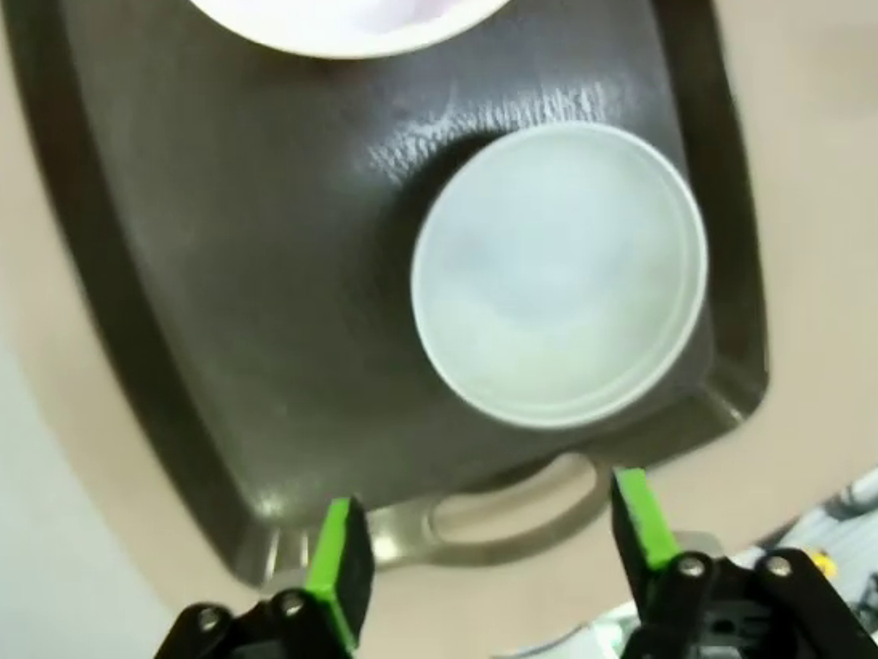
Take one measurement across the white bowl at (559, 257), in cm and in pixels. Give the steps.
Physical size ≈ 11.1 cm
Opposite edges: (449, 385), (669, 165)
Size in the image = √((669 − 449)² + (385 − 165)²) = 311 px
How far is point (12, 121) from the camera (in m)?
0.189
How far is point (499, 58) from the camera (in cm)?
22.7
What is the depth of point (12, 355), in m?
0.212
